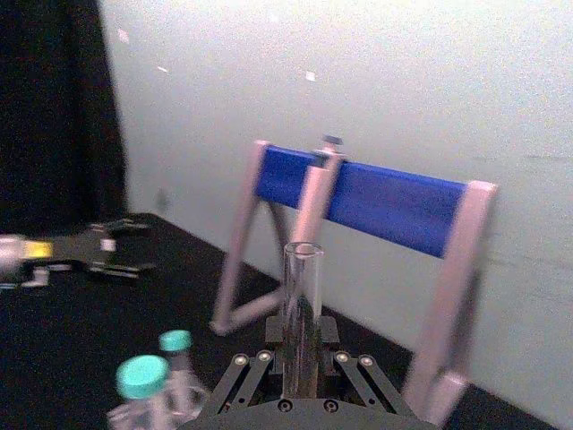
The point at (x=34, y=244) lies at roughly 42.1 cm from the camera.
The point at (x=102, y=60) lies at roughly 91.9 cm from the camera.
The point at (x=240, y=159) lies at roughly 66.6 cm from the camera.
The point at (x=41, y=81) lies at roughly 86.9 cm from the camera.
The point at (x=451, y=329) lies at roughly 30.3 cm from the camera.
